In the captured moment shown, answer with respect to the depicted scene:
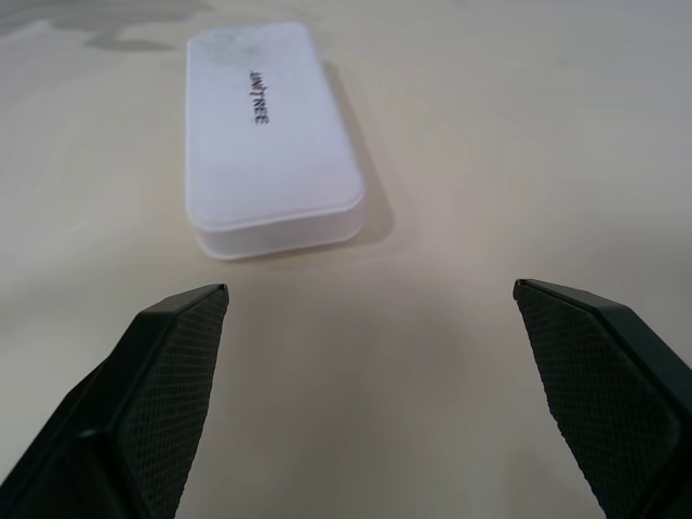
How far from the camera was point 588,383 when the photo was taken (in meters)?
0.07

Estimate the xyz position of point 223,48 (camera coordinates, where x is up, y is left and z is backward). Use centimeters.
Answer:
(10.7, 6.0, -21.5)

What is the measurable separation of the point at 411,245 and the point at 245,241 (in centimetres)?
6.5

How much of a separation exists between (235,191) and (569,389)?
0.12 metres

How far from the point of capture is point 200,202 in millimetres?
157

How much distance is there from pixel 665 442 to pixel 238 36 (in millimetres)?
238

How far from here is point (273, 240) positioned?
0.535 feet

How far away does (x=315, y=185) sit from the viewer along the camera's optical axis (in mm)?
161

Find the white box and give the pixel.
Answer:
(268, 134)

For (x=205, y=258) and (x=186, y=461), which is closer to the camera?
(x=186, y=461)

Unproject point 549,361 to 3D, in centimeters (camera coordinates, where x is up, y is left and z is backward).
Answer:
(-2.1, -4.3, -8.6)

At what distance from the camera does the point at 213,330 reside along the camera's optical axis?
0.09 m

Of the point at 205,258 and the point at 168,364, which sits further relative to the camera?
the point at 205,258

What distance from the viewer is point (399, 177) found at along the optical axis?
0.640 feet

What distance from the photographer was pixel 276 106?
0.19 m

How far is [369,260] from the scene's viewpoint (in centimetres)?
16.9

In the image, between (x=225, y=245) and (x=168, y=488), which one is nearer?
(x=168, y=488)
